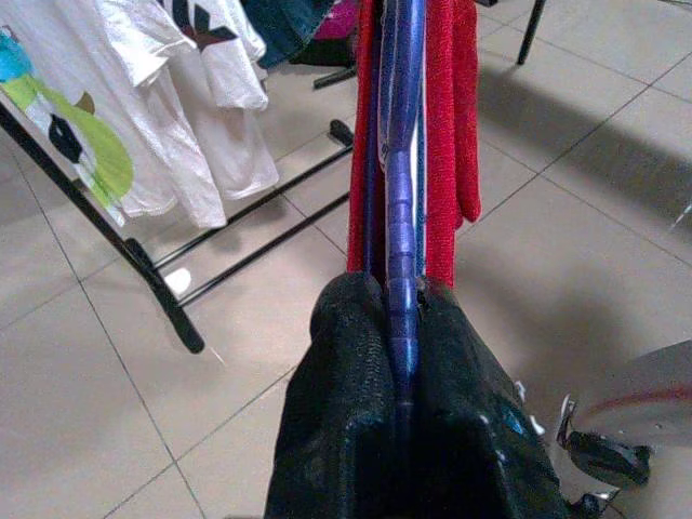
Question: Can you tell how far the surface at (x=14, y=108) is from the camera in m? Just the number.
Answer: 0.664

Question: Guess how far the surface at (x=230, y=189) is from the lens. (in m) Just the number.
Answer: 0.862

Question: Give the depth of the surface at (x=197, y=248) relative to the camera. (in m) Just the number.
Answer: 1.076

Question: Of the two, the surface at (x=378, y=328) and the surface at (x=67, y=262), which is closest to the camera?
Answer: surface at (x=378, y=328)

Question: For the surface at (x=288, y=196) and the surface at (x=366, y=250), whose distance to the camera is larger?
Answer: surface at (x=288, y=196)

